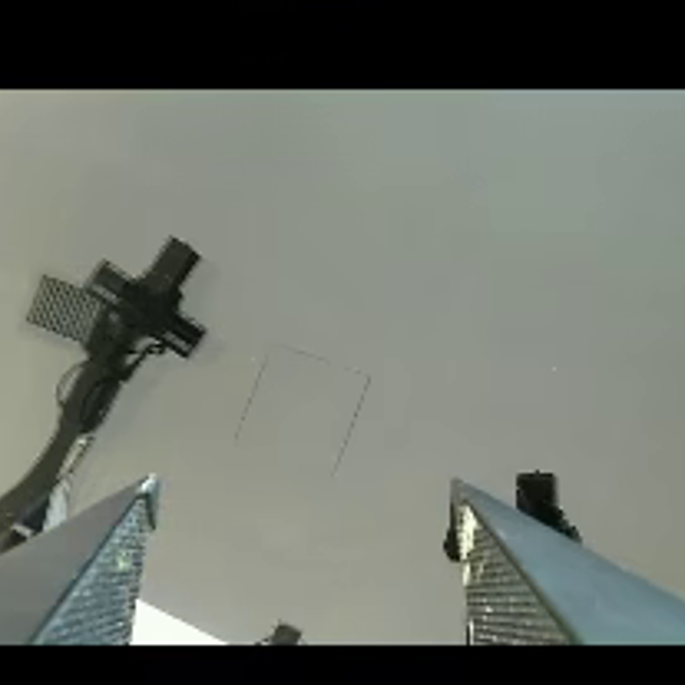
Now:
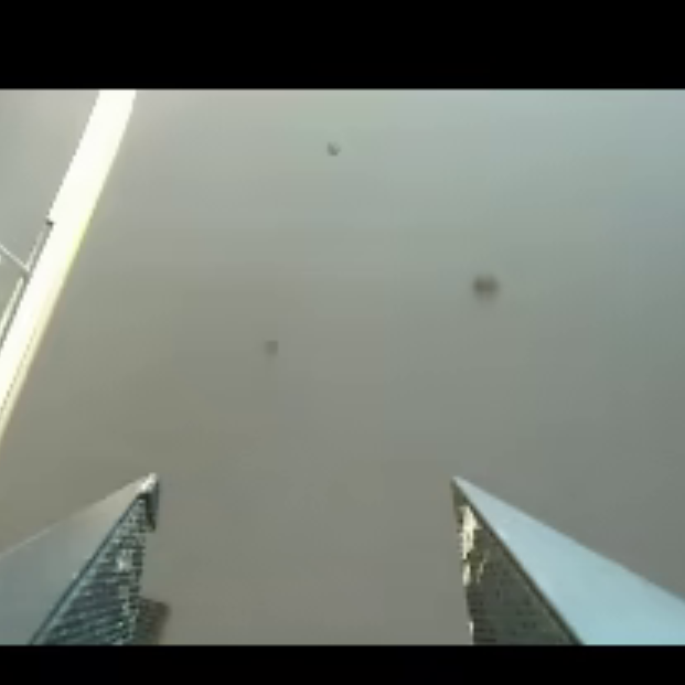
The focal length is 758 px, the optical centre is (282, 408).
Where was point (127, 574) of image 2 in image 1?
on the gripper
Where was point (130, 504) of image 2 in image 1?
on the gripper
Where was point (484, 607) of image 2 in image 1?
on the gripper
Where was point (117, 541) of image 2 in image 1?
on the gripper
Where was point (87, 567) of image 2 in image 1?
on the gripper
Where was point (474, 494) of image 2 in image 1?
on the gripper
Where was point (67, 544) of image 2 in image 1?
on the gripper
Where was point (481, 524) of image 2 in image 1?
on the gripper
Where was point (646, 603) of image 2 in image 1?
on the gripper
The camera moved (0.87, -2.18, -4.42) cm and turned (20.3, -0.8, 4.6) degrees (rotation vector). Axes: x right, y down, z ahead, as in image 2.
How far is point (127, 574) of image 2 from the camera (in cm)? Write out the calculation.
Match in image 1: it moves with the camera, so can't triangulate
Depth by eye ≈ 14.7 cm
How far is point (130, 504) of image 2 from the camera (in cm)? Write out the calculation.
Match in image 1: it moves with the camera, so can't triangulate
Depth by eye ≈ 14.9 cm
